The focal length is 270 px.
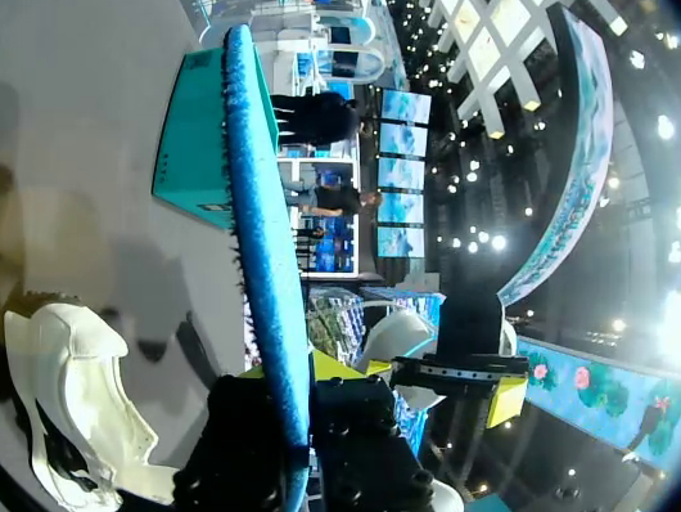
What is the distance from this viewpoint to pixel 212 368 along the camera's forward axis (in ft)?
1.938

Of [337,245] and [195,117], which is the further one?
[337,245]

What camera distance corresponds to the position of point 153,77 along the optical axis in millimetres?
277

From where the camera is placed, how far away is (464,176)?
577.3 centimetres

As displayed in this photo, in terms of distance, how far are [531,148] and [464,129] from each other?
6.836 ft

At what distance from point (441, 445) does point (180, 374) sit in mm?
6907

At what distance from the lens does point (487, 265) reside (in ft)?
16.844

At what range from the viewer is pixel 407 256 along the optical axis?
6.634 meters

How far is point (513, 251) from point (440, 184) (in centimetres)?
279.5

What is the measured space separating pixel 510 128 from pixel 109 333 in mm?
6067

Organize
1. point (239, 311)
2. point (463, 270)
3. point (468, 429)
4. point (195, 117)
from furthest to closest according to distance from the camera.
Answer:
point (463, 270)
point (468, 429)
point (239, 311)
point (195, 117)

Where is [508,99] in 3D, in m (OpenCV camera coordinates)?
(3.534, -3.137, 4.111)

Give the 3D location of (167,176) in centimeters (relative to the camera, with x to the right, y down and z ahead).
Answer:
(-26.0, -12.1, 34.1)

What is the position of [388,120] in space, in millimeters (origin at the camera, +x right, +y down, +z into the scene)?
(1311, -3493, 6373)

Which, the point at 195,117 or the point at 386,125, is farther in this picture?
the point at 386,125

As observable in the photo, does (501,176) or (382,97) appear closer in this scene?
(501,176)

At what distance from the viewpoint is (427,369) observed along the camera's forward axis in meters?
0.234

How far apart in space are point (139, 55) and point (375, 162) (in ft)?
21.927

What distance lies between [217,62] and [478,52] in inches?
254.30

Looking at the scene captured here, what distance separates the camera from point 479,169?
17.346 ft

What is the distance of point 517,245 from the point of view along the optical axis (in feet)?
14.356

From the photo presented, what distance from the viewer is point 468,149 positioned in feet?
18.205

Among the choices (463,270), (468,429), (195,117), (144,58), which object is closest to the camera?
(144,58)
